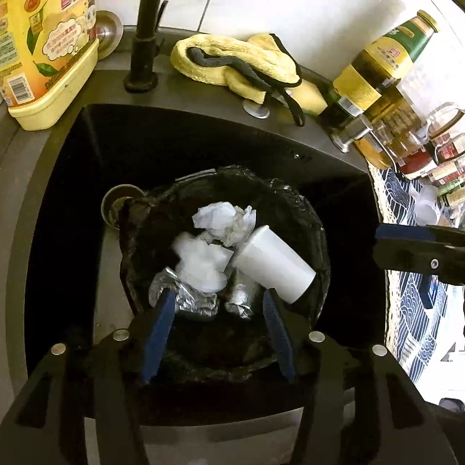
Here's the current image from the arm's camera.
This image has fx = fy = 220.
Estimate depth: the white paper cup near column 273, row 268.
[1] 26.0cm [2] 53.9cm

[1]

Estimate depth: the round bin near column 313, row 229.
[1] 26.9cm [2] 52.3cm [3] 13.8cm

[1]

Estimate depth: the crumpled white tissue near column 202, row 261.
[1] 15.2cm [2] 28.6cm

[2]

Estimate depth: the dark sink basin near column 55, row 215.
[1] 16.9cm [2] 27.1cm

[1]

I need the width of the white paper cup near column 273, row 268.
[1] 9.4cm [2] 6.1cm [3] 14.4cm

[2]

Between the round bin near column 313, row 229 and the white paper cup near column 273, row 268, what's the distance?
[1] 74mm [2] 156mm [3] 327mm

[1]

